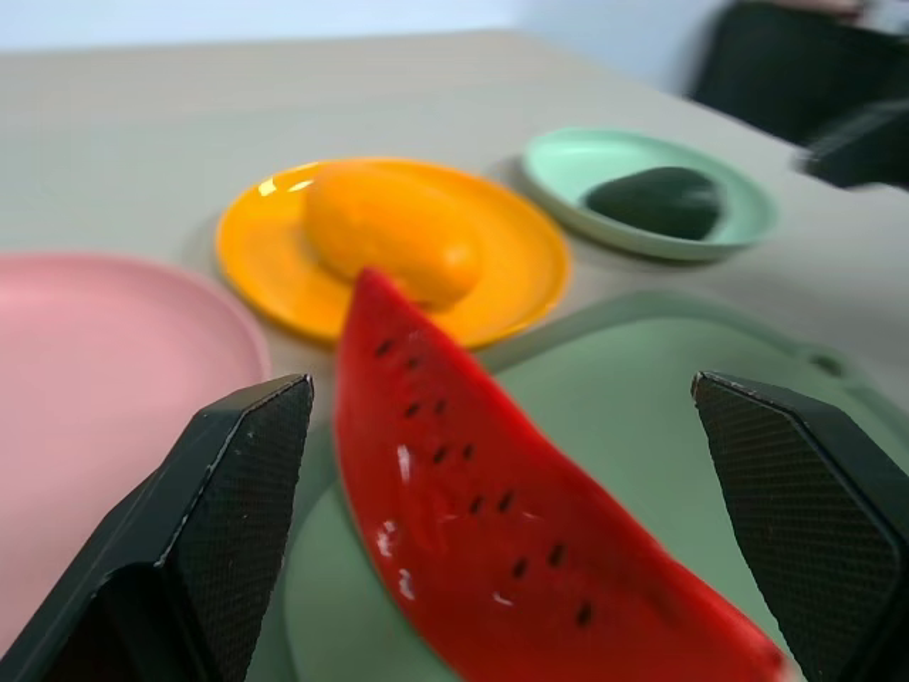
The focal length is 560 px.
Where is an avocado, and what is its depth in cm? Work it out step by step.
Pixel: (671, 202)
Opposite edges: (603, 183), (722, 213)
Span in the image = √((722 - 603)² + (213 - 183)²) = 123 px
Real span ≈ 8.1 cm
Distance = focal length · real span / span in the image = 560 · 8.1 / 123 = 36.9 cm
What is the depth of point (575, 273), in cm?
33.5
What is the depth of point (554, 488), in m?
0.119
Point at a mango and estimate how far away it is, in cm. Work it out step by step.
Pixel: (379, 219)
Opposite edges: (306, 200), (480, 261)
Span in the image = √((480 - 306)² + (261 - 200)²) = 184 px
Real span ≈ 9.6 cm
Distance = focal length · real span / span in the image = 560 · 9.6 / 184 = 29.2 cm
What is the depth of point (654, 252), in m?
0.346
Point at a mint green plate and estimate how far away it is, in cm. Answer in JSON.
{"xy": [560, 166], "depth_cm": 43.4}
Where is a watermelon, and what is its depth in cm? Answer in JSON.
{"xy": [513, 561], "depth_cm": 12.6}
